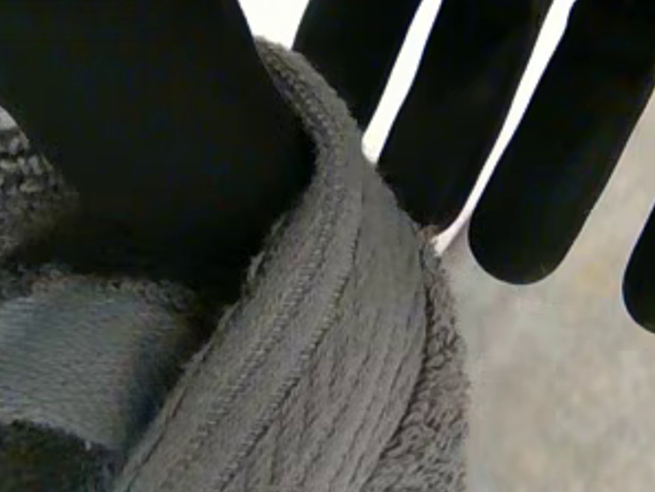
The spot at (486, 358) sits 0.901 m from the camera.
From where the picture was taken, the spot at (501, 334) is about 0.901 m away.
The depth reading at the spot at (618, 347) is 0.803 m.
